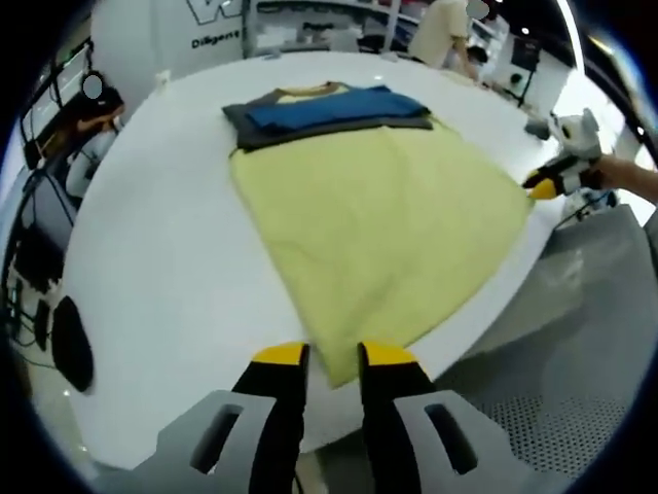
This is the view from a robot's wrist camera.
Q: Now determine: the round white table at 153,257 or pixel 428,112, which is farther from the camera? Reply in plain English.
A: Probably pixel 428,112.
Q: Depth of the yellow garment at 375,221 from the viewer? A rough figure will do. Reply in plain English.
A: 181 millimeters or so.
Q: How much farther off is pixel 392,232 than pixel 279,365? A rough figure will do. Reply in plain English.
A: Approximately 95 millimeters.
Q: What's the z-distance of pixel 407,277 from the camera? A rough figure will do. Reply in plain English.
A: Close to 157 millimeters.
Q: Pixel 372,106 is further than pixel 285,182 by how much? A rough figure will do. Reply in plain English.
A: About 106 millimeters.
